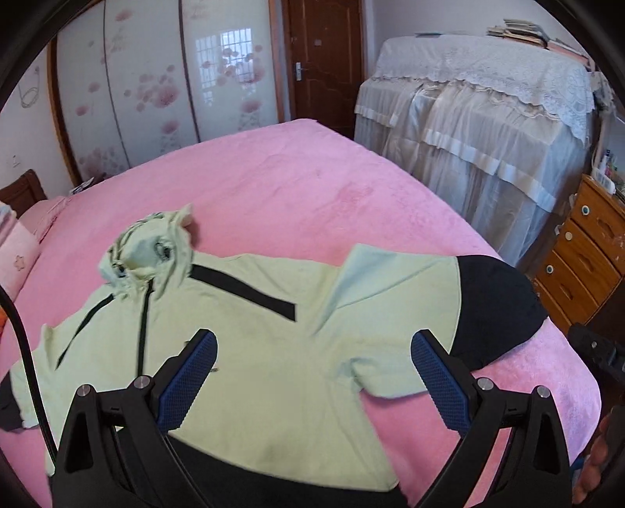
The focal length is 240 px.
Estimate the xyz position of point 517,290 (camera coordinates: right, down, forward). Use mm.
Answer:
(330, 40, 278)

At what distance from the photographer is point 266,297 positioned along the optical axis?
32.0 centimetres

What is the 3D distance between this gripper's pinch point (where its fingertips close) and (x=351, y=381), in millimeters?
138

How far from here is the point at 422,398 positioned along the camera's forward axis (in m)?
0.21

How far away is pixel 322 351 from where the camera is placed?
258 mm

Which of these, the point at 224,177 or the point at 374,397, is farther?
the point at 224,177

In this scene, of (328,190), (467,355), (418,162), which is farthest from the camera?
(418,162)

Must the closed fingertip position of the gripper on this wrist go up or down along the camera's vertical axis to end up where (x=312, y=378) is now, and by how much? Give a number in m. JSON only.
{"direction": "down", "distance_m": 0.086}

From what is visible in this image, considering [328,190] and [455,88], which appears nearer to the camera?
[328,190]

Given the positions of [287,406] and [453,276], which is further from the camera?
[453,276]

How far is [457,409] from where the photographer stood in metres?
0.06

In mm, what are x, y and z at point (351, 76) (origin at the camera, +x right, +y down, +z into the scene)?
(446, -2110, 2037)

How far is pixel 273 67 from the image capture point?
1400 mm

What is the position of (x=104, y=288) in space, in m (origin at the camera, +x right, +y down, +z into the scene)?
(-0.411, 0.047, 0.345)

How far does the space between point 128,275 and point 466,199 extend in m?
1.20

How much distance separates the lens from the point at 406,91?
3.261ft

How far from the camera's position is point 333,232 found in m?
0.42

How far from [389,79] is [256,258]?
152.6cm

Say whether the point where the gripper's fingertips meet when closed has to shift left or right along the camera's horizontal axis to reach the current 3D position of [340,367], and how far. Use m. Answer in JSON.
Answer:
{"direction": "right", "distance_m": 0.032}

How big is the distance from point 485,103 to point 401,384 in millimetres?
1066

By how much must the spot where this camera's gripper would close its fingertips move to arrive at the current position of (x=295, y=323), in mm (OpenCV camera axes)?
(-19, 36, 157)

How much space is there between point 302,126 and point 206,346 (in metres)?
1.25

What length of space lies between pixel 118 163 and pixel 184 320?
213.8 cm

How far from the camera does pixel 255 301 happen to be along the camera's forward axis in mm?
316

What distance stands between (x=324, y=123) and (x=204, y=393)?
278.1cm

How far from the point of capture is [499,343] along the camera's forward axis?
0.756 feet

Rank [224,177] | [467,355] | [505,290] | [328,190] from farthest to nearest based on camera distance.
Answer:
[224,177], [328,190], [505,290], [467,355]
